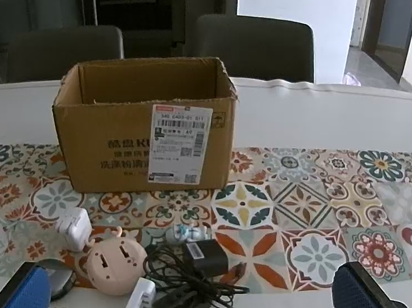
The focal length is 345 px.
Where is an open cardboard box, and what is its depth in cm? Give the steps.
Location: (146, 127)
Endpoints: (55, 128), (234, 122)
Size in the image = sqrt((234 - 55)^2 + (128 - 122)^2) = 179 px
Physical size: about 23.8 cm
Depth = focal length * physical size / size in the image = 345 * 23.8 / 179 = 45.9 cm
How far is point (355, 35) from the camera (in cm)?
338.1
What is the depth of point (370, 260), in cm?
40.5
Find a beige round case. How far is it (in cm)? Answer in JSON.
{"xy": [116, 265], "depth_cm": 36.7}
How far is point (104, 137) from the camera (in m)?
0.44
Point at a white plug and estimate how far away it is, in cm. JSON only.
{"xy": [75, 228], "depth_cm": 39.8}
